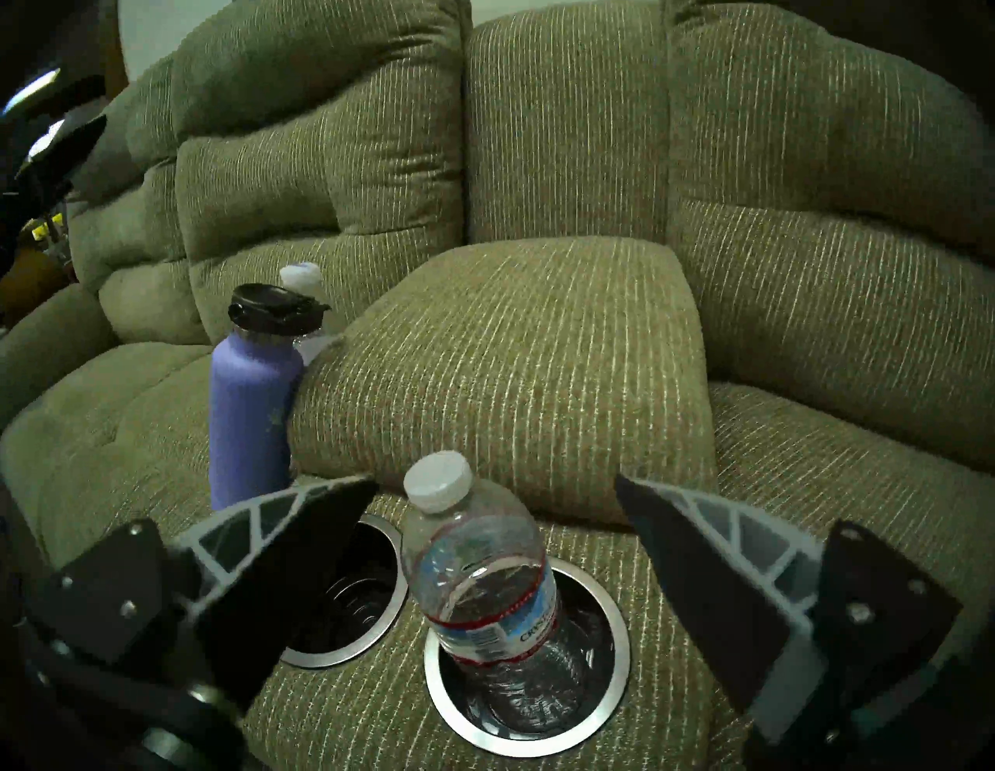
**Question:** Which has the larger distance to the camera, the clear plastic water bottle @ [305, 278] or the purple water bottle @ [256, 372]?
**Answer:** clear plastic water bottle

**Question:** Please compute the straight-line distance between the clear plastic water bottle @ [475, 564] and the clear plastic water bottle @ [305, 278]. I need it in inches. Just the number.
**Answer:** 11.6

